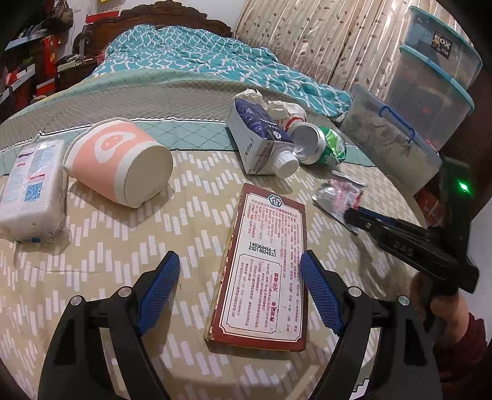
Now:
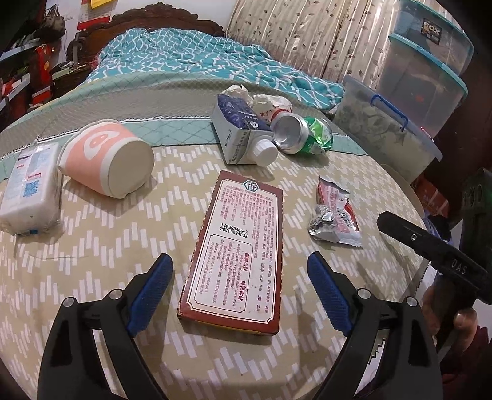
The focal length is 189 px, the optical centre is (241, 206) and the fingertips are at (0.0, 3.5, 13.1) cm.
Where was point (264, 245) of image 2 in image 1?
[291, 264]
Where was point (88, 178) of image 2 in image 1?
[99, 183]
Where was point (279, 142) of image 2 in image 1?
[296, 152]
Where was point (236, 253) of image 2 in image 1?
[266, 274]
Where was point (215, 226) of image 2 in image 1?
[243, 244]
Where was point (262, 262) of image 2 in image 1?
[290, 282]
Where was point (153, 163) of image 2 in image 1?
[171, 170]
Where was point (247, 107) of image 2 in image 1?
[266, 114]
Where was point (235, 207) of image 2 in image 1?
[261, 224]
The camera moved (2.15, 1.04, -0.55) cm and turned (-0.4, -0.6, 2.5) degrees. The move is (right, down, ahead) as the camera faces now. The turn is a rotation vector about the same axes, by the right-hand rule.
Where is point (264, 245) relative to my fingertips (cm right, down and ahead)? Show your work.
In image 1: (291, 264)
Lens distortion: too large to triangulate
Depth by eye ≈ 12.6 cm
Right of the camera = (x - centre x) * depth / focal length = (264 - 241) * 12.6 / 189 = 1.5 cm
Down from the camera = (y - centre y) * depth / focal length = (245 - 206) * 12.6 / 189 = 2.6 cm
Offset = (right, down, depth) - fingertips = (1.5, 2.6, 12.6) - (0.0, 3.5, 13.1) = (1.5, -0.9, -0.5) cm
Is that point where the fingertips would close? yes
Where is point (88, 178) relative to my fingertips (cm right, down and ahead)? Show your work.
In image 1: (99, 183)
Lens distortion: too large to triangulate
Depth by eye ≈ 11.5 cm
Right of the camera ≈ -12.5 cm
Down from the camera ≈ -2.4 cm
Offset = (right, down, depth) - fingertips = (-12.5, -2.4, 11.5) - (0.0, 3.5, 13.1) = (-12.5, -5.9, -1.6) cm
Is that point where the fingertips would close? no
